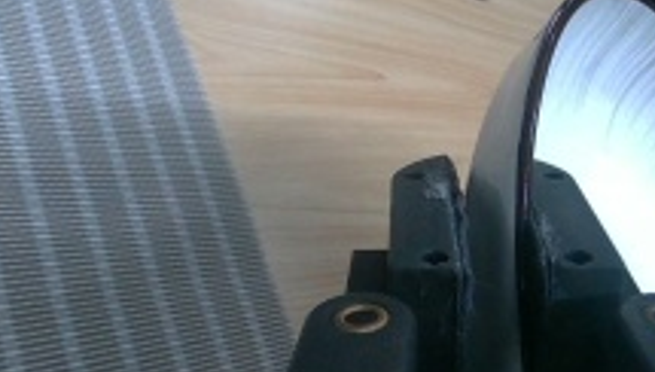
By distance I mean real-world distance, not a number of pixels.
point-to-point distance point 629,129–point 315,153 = 0.116m.
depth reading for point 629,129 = 0.191m.
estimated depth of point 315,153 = 0.257m.
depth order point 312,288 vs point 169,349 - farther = Point 312,288.
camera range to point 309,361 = 0.067m.
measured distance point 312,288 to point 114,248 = 0.064m.
